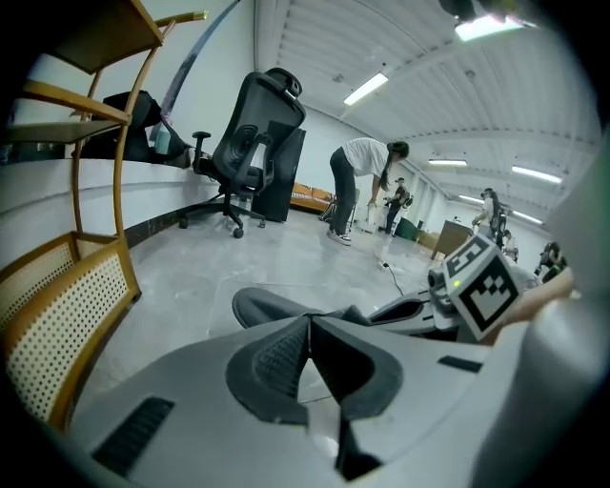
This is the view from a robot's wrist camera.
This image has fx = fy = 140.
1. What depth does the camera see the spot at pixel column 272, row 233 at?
approximately 1.15 metres
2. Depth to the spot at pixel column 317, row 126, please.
approximately 3.15 metres
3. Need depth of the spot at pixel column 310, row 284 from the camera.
approximately 0.61 metres
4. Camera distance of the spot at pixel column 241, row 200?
approximately 2.72 metres
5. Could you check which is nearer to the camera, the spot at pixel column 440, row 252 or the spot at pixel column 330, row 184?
the spot at pixel column 440, row 252
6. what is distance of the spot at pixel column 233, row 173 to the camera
approximately 0.75 metres
